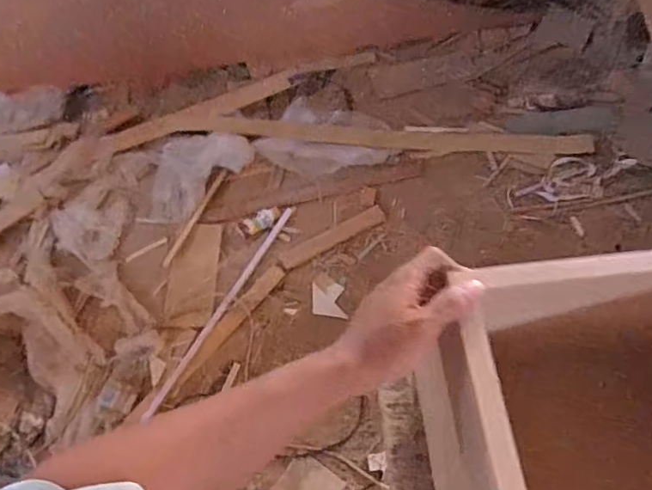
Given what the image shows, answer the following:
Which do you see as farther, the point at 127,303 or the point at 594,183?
the point at 594,183

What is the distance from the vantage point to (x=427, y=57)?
7.274 ft

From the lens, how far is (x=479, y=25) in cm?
216.3

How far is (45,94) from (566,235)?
76.85 inches

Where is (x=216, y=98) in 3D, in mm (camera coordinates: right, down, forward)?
(-407, -546, 2013)

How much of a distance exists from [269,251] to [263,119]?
0.560 metres

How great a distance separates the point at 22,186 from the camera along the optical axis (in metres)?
1.753

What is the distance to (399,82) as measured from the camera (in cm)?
221.9

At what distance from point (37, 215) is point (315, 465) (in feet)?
3.887

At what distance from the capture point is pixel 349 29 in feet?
7.342

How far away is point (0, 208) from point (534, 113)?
189.2 centimetres

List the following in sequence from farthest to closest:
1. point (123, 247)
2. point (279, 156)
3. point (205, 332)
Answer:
point (279, 156) > point (123, 247) > point (205, 332)

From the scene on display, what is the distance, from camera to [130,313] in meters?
1.548

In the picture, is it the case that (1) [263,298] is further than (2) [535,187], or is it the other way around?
(2) [535,187]

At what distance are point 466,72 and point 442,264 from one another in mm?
1941

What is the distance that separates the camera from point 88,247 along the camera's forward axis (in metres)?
1.667

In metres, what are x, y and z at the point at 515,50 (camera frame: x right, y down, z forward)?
(0.738, -0.755, 2.106)

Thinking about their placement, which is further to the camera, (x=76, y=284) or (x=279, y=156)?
(x=279, y=156)

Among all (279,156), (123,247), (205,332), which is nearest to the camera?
(205,332)

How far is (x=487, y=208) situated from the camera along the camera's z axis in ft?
5.738

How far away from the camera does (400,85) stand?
2217mm

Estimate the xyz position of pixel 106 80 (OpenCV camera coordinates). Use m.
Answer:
(-0.839, -0.627, 2.059)

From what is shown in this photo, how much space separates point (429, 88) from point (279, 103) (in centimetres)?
65.0
